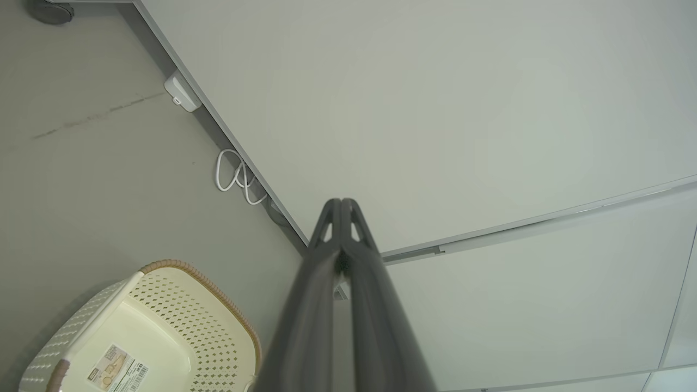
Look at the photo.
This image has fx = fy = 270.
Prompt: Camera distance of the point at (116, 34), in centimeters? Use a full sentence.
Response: The point at (116, 34) appears at a camera distance of 57.3 cm.

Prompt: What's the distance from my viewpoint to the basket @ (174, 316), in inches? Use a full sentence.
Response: The camera is separated from the basket @ (174, 316) by 18.5 in.

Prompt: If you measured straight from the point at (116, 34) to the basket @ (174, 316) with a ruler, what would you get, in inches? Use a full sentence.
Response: The distance from the point at (116, 34) to the basket @ (174, 316) is 24.8 in.

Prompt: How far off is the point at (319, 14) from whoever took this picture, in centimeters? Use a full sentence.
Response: The z-distance from the camera to the point at (319, 14) is 55.4 cm.

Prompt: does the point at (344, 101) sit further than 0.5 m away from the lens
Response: yes

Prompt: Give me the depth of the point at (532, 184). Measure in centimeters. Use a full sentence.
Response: Seen from the camera, the point at (532, 184) lies at a depth of 72.8 cm.

